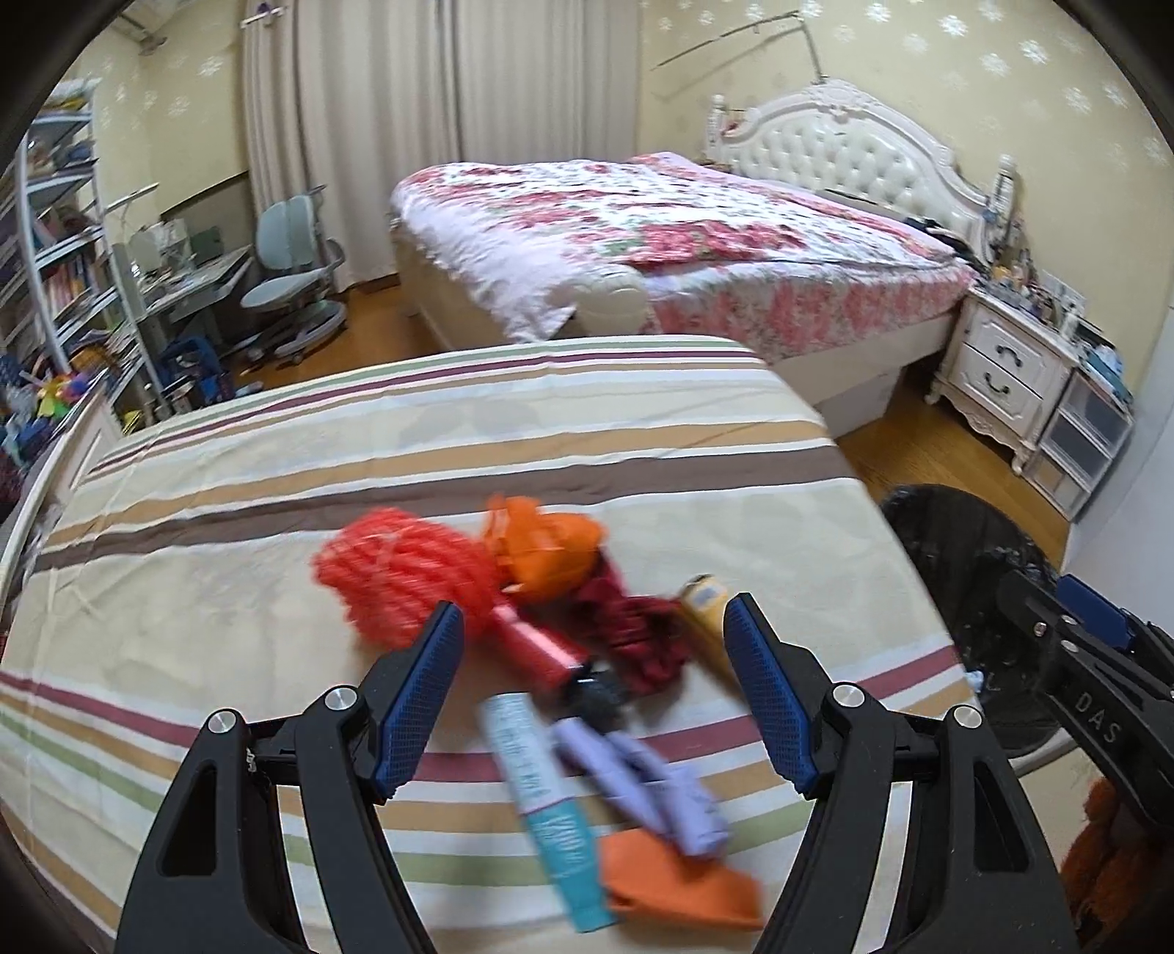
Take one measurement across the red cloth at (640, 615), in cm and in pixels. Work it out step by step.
Actual span ~ 2.8 cm
Edge pixels: (604, 642), (665, 598)
Span in pixels = sqrt((665 - 604)**2 + (642 - 598)**2) = 75 px
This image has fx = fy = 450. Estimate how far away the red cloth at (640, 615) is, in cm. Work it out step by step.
Depth = focal length * actual span / span in pixels = 450 * 2.8 / 75 = 16.8 cm
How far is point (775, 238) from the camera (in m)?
0.746
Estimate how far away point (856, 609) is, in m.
0.186
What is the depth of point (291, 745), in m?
0.060
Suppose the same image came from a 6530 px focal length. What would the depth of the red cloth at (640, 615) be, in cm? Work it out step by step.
Depth = focal length * actual span / span in pixels = 6530 * 2.8 / 75 = 243.8 cm
